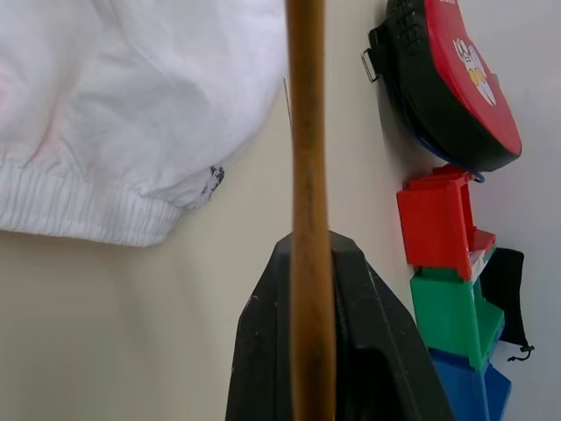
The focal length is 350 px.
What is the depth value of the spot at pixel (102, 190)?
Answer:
about 14.9 centimetres
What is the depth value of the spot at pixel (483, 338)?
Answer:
about 47.3 centimetres
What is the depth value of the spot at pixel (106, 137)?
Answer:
about 14.7 centimetres
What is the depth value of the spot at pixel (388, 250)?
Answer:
about 42.0 centimetres
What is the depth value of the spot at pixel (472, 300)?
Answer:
about 41.2 centimetres
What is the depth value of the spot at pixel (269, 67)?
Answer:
about 24.8 centimetres
